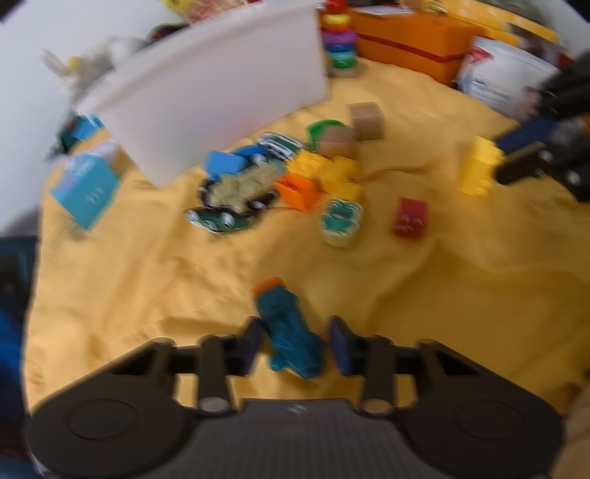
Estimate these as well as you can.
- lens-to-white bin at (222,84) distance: 22.1 cm
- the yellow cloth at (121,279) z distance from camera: 21.2 cm
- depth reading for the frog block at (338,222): 18.6 cm
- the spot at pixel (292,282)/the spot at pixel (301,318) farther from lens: The spot at pixel (292,282)
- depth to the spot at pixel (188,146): 25.3 cm
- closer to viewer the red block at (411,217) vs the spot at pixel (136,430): The spot at pixel (136,430)
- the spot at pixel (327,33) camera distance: 29.1 cm
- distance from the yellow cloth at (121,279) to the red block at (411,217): 24.2 cm
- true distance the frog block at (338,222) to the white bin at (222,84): 18.1 cm
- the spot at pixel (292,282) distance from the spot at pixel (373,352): 10.2 cm
